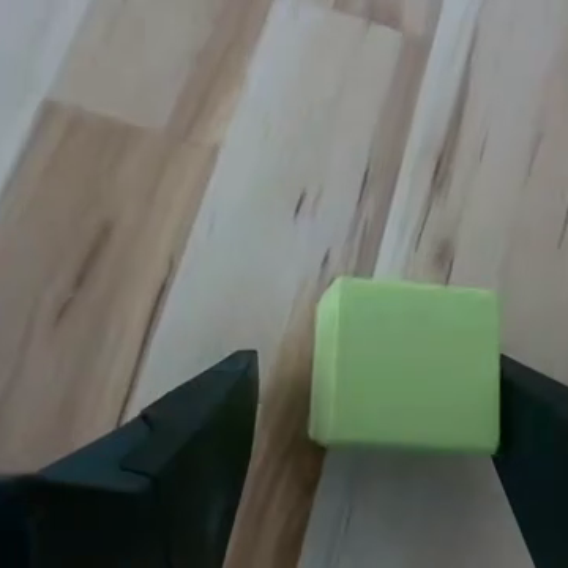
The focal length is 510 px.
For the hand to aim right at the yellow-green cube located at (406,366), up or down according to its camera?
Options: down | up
up
